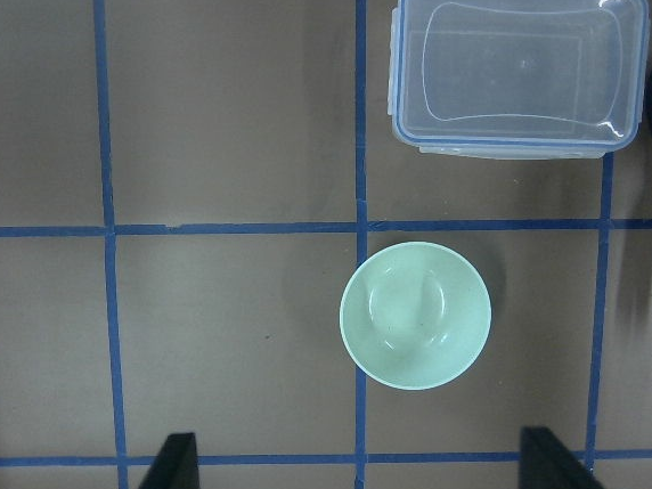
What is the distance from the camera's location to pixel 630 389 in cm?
53.9

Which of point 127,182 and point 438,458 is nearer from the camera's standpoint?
point 127,182

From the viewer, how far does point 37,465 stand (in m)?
0.538

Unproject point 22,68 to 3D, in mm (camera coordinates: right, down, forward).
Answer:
(-286, -165, 491)

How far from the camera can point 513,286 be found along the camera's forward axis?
1.722 ft

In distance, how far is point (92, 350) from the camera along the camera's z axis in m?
0.523

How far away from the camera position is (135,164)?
50.3 centimetres

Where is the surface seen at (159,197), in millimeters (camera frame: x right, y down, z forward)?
(-161, -45, 507)

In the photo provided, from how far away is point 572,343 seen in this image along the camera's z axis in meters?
0.532

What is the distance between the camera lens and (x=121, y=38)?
19.28 inches

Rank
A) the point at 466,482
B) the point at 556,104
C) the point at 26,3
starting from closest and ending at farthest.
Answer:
the point at 556,104, the point at 26,3, the point at 466,482

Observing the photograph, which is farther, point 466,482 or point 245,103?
point 466,482

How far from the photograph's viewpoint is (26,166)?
19.73 inches

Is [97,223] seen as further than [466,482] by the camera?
No

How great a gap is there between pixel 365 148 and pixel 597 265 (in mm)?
258

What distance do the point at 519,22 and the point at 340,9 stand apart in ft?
0.527

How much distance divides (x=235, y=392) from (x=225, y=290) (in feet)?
0.348

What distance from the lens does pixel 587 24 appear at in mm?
428

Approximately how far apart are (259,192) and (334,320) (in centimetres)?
14.7

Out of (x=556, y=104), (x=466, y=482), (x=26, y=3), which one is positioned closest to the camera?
(x=556, y=104)

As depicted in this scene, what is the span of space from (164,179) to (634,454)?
1.818ft

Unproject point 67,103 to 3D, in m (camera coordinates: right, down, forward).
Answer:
(-0.244, -0.134, 0.495)

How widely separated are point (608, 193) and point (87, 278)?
0.516m
